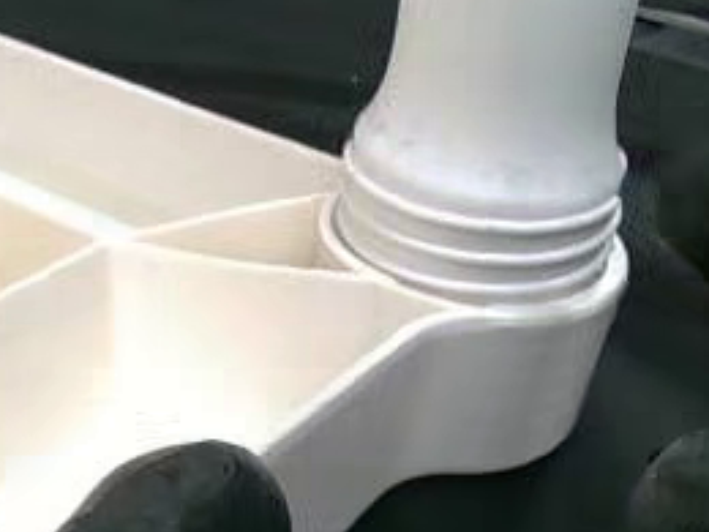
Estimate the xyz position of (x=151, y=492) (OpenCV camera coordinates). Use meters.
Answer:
(-0.016, 0.018, 0.085)

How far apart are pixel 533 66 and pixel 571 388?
0.197 feet

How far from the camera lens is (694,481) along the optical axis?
0.292ft

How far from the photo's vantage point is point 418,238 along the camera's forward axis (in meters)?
0.180

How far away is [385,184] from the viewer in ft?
0.595

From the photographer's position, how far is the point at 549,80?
6.83 inches

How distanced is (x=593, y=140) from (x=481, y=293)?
0.030m

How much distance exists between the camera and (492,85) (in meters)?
0.174

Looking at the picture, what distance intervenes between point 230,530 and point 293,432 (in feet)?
0.228

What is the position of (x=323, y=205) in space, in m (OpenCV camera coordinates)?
(-0.005, -0.010, 0.199)

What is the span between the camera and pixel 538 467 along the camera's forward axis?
0.206 metres

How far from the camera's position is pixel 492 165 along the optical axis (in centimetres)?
17.7

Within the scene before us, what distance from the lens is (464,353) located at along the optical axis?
7.21 inches

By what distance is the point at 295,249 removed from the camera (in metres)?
0.202

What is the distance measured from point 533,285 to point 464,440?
3.2 cm

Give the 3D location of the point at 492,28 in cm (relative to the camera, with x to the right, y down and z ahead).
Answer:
(2.1, -3.5, 17.1)
